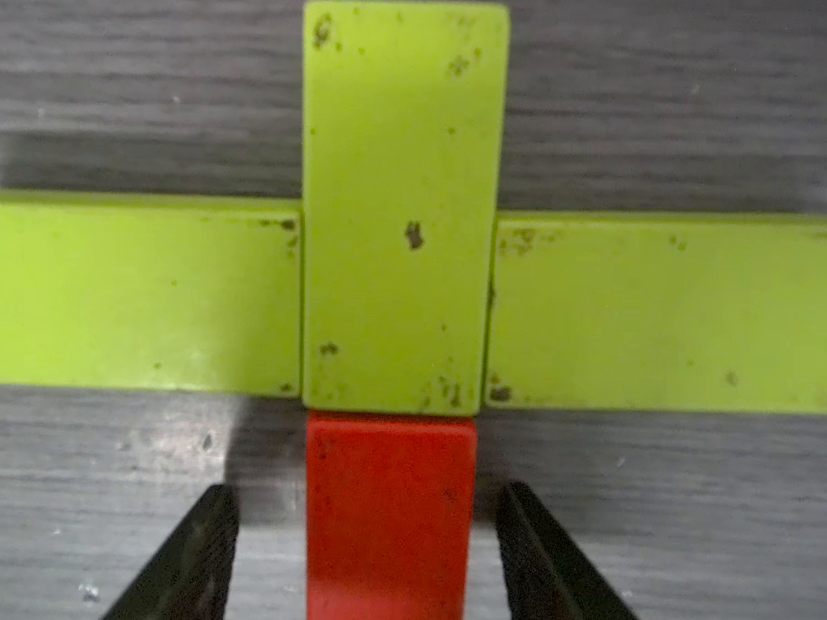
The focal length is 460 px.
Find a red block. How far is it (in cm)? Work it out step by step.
Location: (389, 526)
Opposite edges: (306, 531), (470, 531)
Size in the image = 470 - 306 = 164 px
True size ≈ 2.8 cm
Distance from the camera = focal length · true size / size in the image = 460 · 2.8 / 164 = 7.9 cm
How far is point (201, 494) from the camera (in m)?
0.095
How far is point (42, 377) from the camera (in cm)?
7.7
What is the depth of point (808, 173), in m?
0.077
